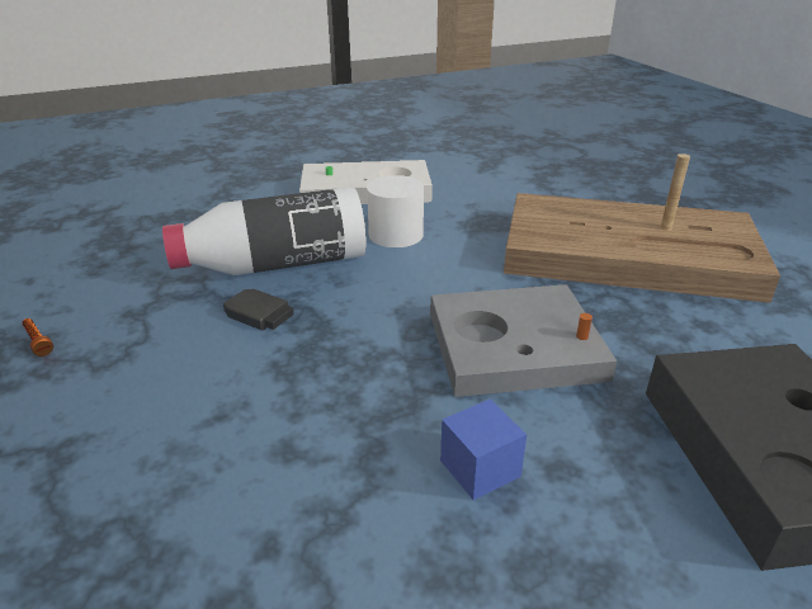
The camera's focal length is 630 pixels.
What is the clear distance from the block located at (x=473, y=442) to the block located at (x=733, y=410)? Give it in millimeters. 83 millimeters
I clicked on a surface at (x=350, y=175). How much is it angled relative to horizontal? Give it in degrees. 0°
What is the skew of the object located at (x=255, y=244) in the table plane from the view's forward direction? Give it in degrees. 73°
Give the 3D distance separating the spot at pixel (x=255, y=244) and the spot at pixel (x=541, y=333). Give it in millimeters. 196 millimeters
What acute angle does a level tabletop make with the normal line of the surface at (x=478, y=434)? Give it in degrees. 90°
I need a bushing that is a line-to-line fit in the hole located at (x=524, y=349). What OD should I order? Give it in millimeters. 10 millimeters
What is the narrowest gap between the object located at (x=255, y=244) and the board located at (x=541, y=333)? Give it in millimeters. 73 millimeters
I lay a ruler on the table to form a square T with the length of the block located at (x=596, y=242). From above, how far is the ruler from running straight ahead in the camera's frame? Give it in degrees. 13°
